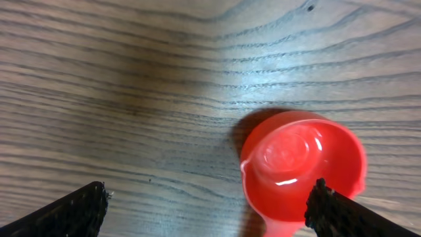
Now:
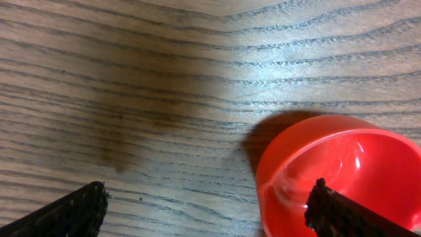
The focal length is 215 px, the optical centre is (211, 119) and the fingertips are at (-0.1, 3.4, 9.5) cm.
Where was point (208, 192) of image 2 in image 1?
[204, 174]
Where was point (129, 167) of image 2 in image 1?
[140, 154]
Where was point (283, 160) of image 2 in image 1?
[259, 145]
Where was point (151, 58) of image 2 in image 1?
[159, 68]
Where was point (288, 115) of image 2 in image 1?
[265, 112]
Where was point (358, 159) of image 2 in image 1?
[319, 145]
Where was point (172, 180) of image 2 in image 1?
[175, 165]
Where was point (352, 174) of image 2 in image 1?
[315, 158]
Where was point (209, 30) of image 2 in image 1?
[203, 47]
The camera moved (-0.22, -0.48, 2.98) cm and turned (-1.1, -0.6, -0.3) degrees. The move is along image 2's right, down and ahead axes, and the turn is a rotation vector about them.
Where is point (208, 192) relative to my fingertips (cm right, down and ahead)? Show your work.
In image 1: (204, 174)
Lens distortion: small
Corrected for the turn = (204, 174) rotated by (1.1, 0.6, 0.3) degrees = (206, 170)
Shift in y = 170 − 192 = -22 px
Pixels from centre = 170 − 119 = 51 px
Depth = (focal length × move down − pixels from centre × move ahead) / shift = (215 × (-0.48) − 51 × 2.98) / (-22) = (-103.2 − 151.98) / (-22) = -255.18 / (-22) = 11.6 cm
Right of the camera = (x − centre x) × depth / focal length = (208 − 211) × 11.6 / 215 = -0.2 cm
Down from the camera = (y − centre y) × depth / focal length = (192 − 119) × 11.6 / 215 = 3.9 cm
From the fingertips = (right, down, depth) − fingertips = (-0.2, 3.9, 11.6) − (-0.1, 3.4, 9.5) = (-0.1, 0.5, 2.1) cm
Between the fingers? no
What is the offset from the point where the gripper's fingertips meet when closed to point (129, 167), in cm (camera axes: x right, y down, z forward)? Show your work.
In image 1: (140, 154)
Lens distortion: small
Corrected for the turn = (140, 154) rotated by (1.1, 0.6, 0.3) degrees = (143, 149)
Shift in y = 149 − 167 = -18 px
Pixels from centre = 149 − 119 = 30 px
Depth = (focal length × move down − pixels from centre × move ahead) / shift = (215 × (-0.48) − 30 × 2.98) / (-18) = (-103.2 − 89.4) / (-18) = -192.6 / (-18) = 10.7 cm
Right of the camera = (x − centre x) × depth / focal length = (129 − 211) × 10.7 / 215 = -4.1 cm
Down from the camera = (y − centre y) × depth / focal length = (167 − 119) × 10.7 / 215 = 2.4 cm
From the fingertips = (right, down, depth) − fingertips = (-4.1, 2.4, 10.7) − (-0.1, 3.4, 9.5) = (-4.0, -1.0, 1.2) cm
Between the fingers? maybe
